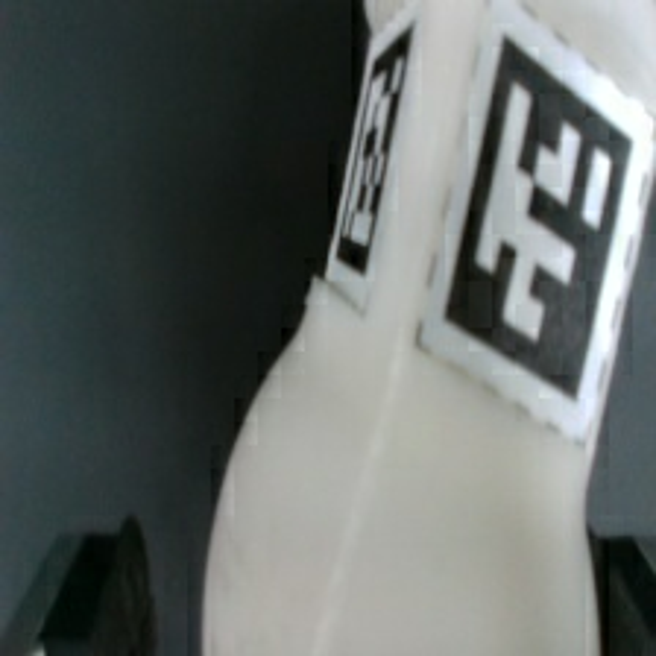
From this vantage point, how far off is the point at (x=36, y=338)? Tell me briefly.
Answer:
Depth: 3.9 in.
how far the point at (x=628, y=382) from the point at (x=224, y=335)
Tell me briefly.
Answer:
Looks like 3.6 in.
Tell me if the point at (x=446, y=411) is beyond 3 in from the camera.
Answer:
No.
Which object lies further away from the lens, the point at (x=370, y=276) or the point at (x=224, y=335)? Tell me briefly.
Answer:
It would be the point at (x=224, y=335).
